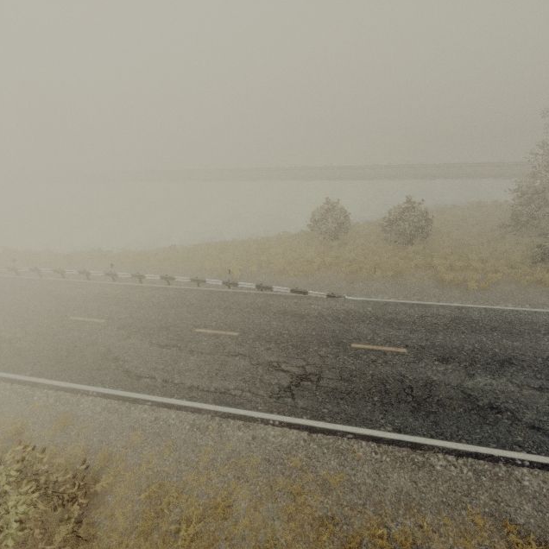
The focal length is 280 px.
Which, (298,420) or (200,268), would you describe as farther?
(200,268)

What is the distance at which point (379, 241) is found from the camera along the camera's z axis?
20.8 m

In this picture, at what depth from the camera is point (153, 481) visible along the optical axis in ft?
27.5

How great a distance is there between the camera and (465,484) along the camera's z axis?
25.6ft

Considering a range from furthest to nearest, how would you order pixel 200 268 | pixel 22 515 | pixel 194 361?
pixel 200 268
pixel 194 361
pixel 22 515

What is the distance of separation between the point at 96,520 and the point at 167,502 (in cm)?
197

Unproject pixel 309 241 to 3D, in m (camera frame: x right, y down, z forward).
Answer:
(2.74, -2.61, 21.64)

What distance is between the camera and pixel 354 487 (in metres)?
7.93

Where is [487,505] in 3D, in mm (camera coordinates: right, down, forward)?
(5670, 6148, 7399)

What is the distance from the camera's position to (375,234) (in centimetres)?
2170

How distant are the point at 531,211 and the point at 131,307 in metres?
27.4

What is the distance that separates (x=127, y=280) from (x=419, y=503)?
18.5m

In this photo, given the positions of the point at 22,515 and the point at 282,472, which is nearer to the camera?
the point at 22,515

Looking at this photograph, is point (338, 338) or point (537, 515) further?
point (338, 338)

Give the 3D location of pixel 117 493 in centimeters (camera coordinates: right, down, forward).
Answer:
(-462, 645, 815)

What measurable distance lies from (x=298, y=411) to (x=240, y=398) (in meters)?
2.19

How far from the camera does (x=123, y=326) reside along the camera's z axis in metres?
14.1

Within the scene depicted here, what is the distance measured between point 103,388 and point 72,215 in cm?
3154

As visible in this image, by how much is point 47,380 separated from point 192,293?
24.6 ft

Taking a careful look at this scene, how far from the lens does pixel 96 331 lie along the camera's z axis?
45.8 feet

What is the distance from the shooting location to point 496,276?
1613 cm

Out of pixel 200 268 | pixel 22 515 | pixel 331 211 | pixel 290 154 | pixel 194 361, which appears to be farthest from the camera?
pixel 290 154
